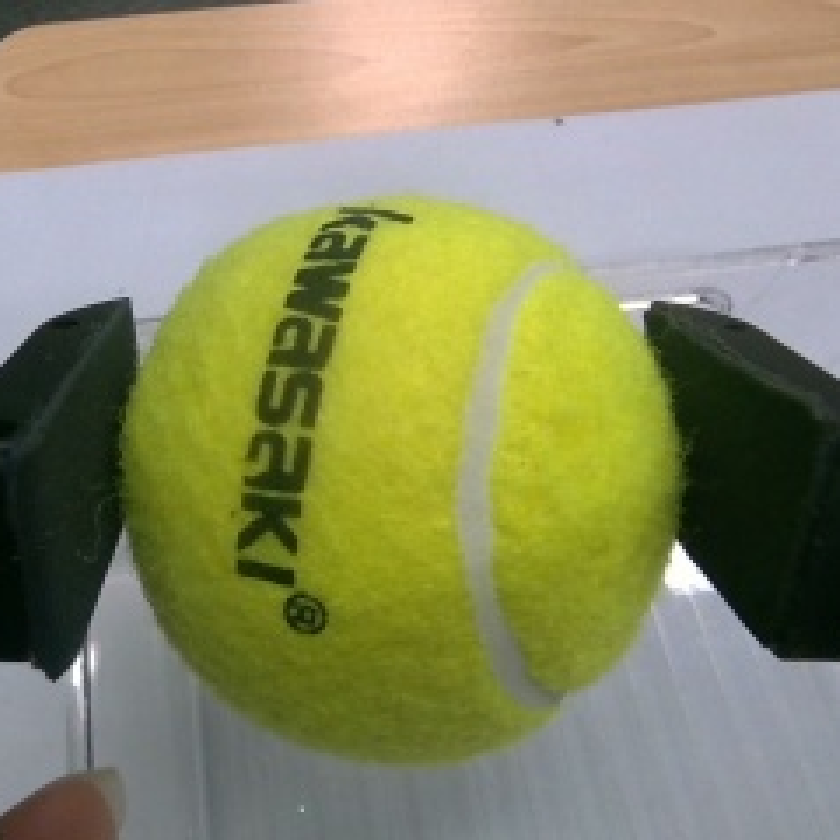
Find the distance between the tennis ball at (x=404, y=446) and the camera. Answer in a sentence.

In this image, the depth of the tennis ball at (x=404, y=446) is roughly 77 mm.

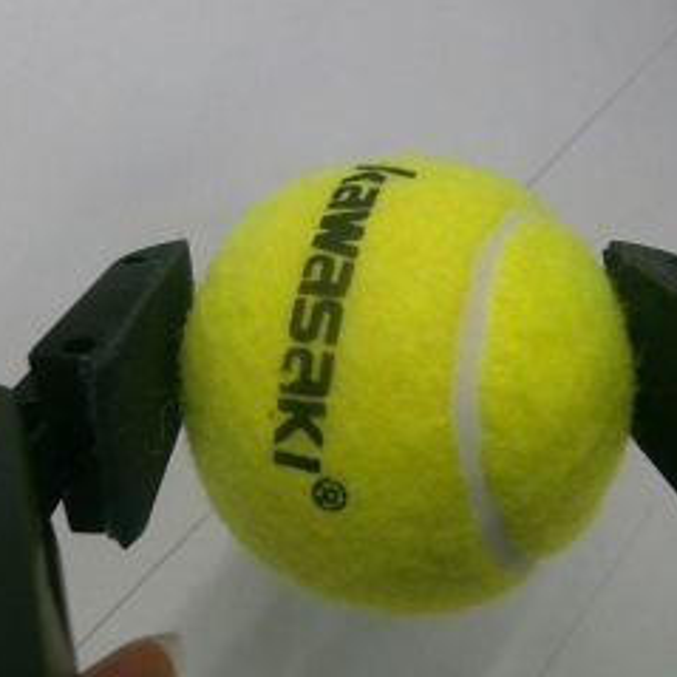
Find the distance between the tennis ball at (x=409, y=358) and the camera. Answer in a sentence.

In this image, the depth of the tennis ball at (x=409, y=358) is roughly 76 mm.

